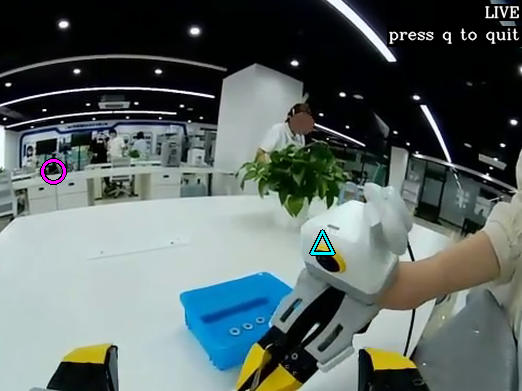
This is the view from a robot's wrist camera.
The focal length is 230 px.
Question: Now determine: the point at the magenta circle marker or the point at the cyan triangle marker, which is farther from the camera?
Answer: point at the magenta circle marker

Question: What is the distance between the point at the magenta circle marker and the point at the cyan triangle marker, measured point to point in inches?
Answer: 223.5

